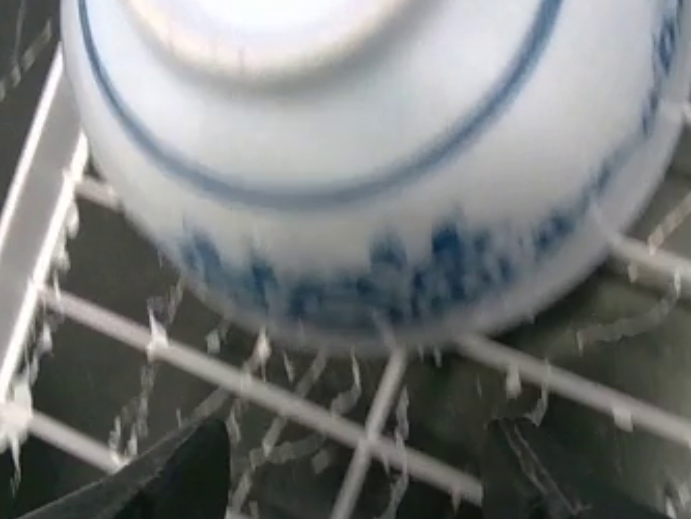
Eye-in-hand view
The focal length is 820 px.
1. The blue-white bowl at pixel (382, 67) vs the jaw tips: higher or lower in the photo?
higher
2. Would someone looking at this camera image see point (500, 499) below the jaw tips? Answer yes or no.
yes
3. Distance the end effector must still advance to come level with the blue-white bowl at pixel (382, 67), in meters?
about 0.012 m
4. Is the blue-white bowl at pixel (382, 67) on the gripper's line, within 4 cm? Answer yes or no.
no
